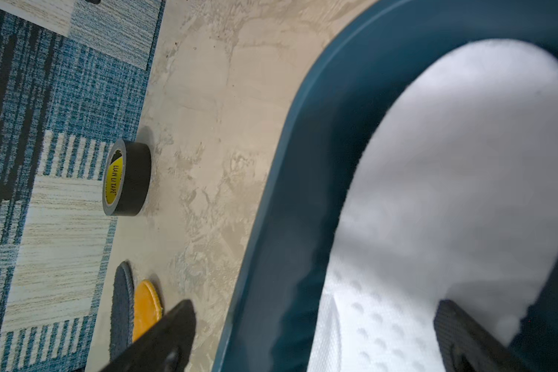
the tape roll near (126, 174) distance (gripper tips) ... 0.354 m
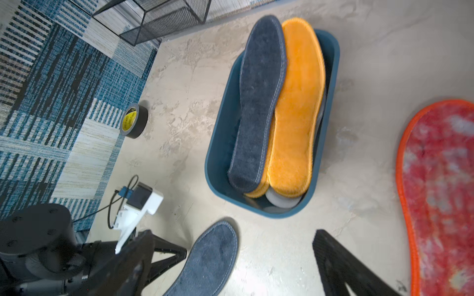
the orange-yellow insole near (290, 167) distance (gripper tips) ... 0.166 m
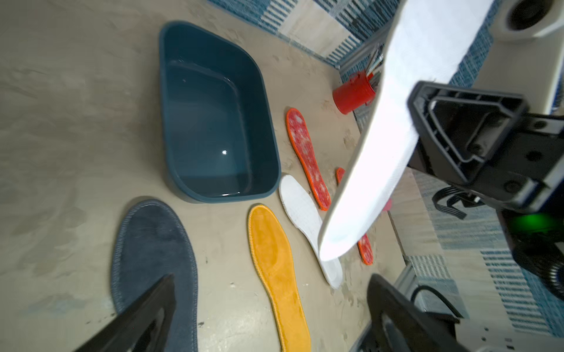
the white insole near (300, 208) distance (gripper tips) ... 0.314 m
